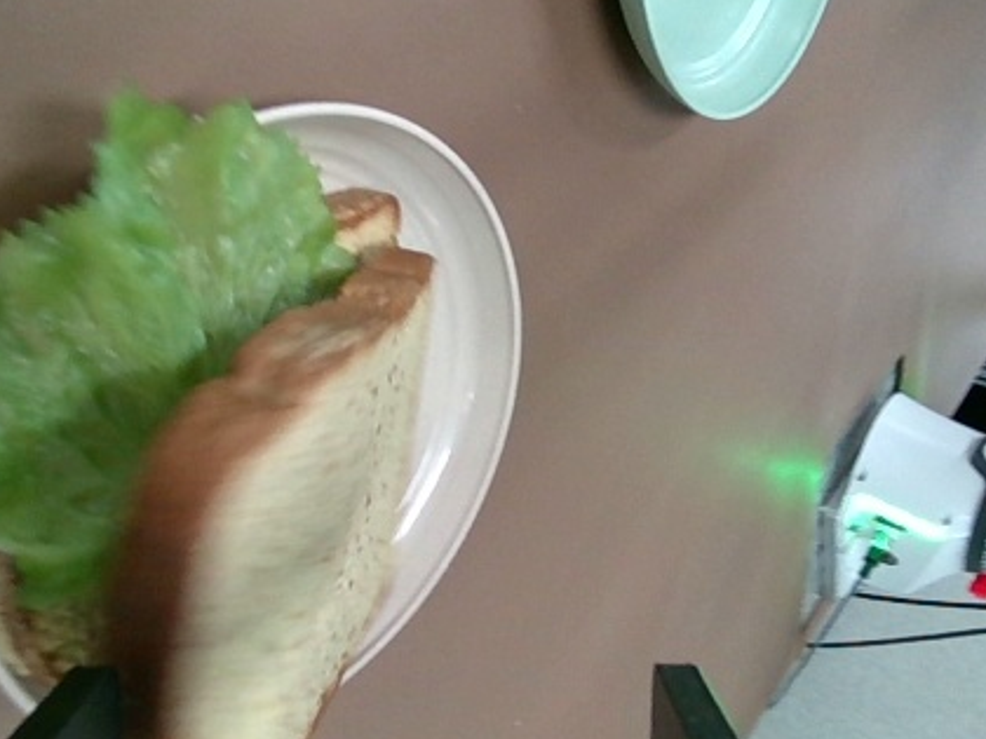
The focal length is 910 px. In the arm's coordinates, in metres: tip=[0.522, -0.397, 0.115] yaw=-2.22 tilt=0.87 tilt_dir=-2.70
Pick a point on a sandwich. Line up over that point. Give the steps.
Sandwich: pixel (181, 367)
Going straight down, the gripper lands at: (310, 625)
Offset right in the image ≈ 0.003 m
Offset up in the image ≈ 0.042 m
Image right, in the arm's axes = (cos(yaw), sin(yaw)) = (cos(-2.22), sin(-2.22)) = (-0.605, -0.797)
Image up, in the arm's axes = (-sin(yaw), cos(yaw)) = (0.797, -0.605)
Move = offset right × image right + offset up × image up = 0.003 × (-0.605, -0.797) + 0.042 × (0.797, -0.605) = (0.032, -0.028) m
Goal = tip + move = (0.522, -0.397) + (0.032, -0.028) = (0.554, -0.425) m
Distance to move = √(0.032² + (-0.028)²) = 0.043 m
Lined up before moving (within 0.02 m)? 0.043 ≥ 0.02, so no
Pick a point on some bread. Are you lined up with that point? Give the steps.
Bread: pixel (254, 571)
Going straight down, the gripper lands at: (310, 625)
Offset right in the image ≈ -0.012 m
Offset up in the image ≈ 0.022 m
Image right, in the arm's axes = (cos(yaw), sin(yaw)) = (cos(-2.22), sin(-2.22)) = (-0.605, -0.797)
Image up, in the arm's axes = (-sin(yaw), cos(yaw)) = (0.797, -0.605)
Move = offset right × image right + offset up × image up = -0.012 × (-0.605, -0.797) + 0.022 × (0.797, -0.605) = (0.025, -0.004) m
Goal = tip + move = (0.522, -0.397) + (0.025, -0.004) = (0.547, -0.401) m
Distance to move = √(0.025² + (-0.004)²) = 0.025 m
Lined up (within 0.02 m)? 0.025 ≥ 0.02, so no
